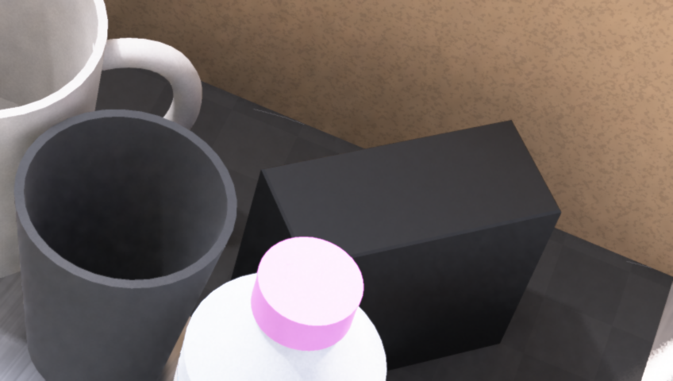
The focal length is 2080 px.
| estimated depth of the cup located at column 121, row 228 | 0.700 m. |
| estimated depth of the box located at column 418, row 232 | 0.662 m. |
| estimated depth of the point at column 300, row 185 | 0.664 m. |
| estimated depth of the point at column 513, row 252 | 0.689 m. |
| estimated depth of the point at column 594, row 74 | 0.716 m. |
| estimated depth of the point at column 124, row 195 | 0.690 m. |
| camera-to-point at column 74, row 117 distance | 0.661 m. |
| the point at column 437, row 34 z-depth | 0.728 m. |
